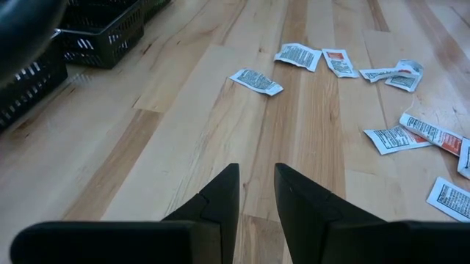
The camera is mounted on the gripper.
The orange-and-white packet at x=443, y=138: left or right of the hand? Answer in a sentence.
The orange-and-white packet at x=443, y=138 lies to the gripper's right.
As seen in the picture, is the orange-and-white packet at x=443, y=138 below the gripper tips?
No.
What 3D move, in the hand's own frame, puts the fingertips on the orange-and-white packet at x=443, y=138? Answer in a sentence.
Shift 187 mm right, 25 mm down and 114 mm forward.
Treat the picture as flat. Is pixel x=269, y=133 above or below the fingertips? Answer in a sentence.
Pixel x=269, y=133 appears above the fingertips in the picture.
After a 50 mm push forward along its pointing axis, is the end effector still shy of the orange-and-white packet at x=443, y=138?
Yes.
